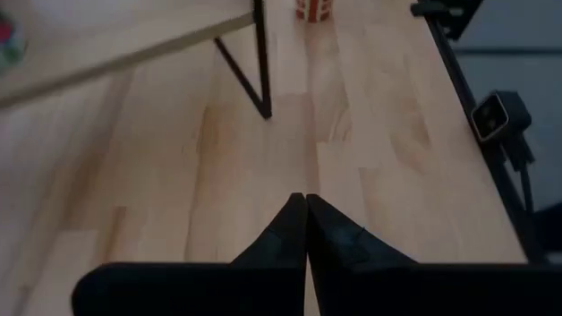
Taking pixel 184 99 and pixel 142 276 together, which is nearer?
pixel 142 276

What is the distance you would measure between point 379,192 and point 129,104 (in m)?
0.334

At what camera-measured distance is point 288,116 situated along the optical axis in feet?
1.210

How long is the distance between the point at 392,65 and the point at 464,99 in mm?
106

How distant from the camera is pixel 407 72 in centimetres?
40.8

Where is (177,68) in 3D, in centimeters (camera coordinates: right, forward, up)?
(-14.8, 41.4, 12.8)

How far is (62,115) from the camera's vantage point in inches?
14.68

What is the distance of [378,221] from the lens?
0.300 m

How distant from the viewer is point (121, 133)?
14.08 inches

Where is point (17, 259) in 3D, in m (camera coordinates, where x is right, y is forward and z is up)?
(-0.260, 0.284, -0.100)

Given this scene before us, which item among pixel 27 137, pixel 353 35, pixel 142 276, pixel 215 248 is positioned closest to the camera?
pixel 142 276

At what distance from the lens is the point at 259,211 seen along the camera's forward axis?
306 mm

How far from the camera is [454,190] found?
31.7 centimetres

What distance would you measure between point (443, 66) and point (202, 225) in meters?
0.390

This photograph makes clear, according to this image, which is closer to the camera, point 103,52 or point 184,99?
point 103,52

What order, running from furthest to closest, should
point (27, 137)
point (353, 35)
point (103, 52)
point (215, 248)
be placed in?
1. point (353, 35)
2. point (27, 137)
3. point (215, 248)
4. point (103, 52)

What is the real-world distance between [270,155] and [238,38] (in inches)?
8.46

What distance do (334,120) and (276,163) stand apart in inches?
3.75

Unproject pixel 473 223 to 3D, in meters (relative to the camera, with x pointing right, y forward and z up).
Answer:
(0.201, 0.298, -0.068)

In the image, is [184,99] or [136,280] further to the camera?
[184,99]

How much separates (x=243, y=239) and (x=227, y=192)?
0.180 ft

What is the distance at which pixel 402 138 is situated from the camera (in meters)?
0.352

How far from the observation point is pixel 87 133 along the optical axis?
358 mm
